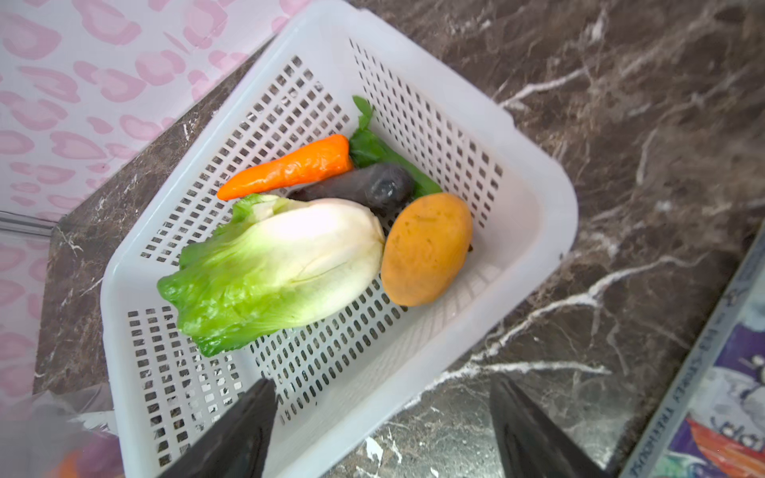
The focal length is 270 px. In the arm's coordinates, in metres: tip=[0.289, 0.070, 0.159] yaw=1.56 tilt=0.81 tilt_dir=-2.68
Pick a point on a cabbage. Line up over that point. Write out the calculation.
Cabbage: pixel (273, 269)
Spot straight below the gripper: (417, 366)
Offset right in the image ≈ -0.111 m
Offset up in the image ≈ 0.054 m
Image right, in the arm's axes = (cos(yaw), sin(yaw)) = (cos(1.56), sin(1.56)) = (0.011, 1.000)
Image up, in the arm's axes = (-sin(yaw), cos(yaw)) = (-1.000, 0.011)
Move = offset right × image right + offset up × image up = -0.111 × (0.011, 1.000) + 0.054 × (-1.000, 0.011) = (-0.055, -0.110) m
New position = tip + move = (0.289, 0.070) + (-0.055, -0.110) = (0.234, -0.040) m
Distance to move = √((-0.055)² + (-0.110)²) = 0.123 m
Already lined up (within 0.02 m)? 0.123 ≥ 0.02, so no
